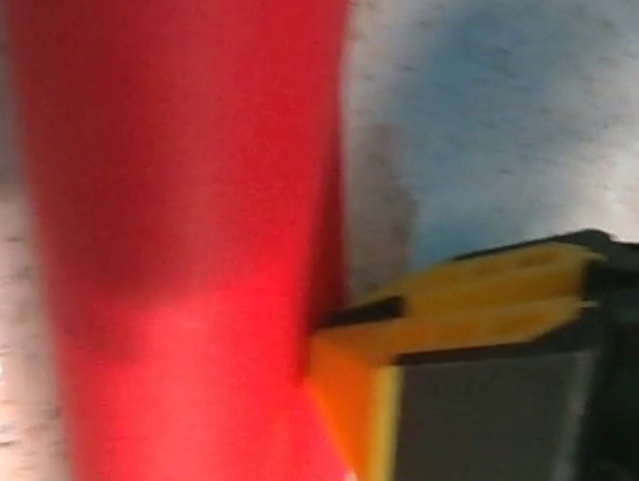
> depth from camera for the spot at (622, 35)
Give it in inches.
About 9.1 in.
> Distance of the spot at (624, 188) from the lens? Give it in inches.
About 10.3 in.
> Estimate depth: the spot at (448, 85). Give it in inches.
About 7.4 in.
> Is the spot at (66, 321) further away from the camera than the spot at (80, 476)? Write 1 for yes and 0 for no.
0
> Any idea how far the spot at (616, 395) is from the spot at (622, 35)? Give it in inches.
About 5.4 in.
> Tell me how far it is between the spot at (448, 85) and the spot at (55, 460). Give it in inches.
About 4.9 in.
> How far away from the viewer does the spot at (616, 395) sit? Give it in inches.
About 5.4 in.
> Between the spot at (624, 188) and the spot at (66, 321), how far is it? Give it in inches.
About 8.0 in.
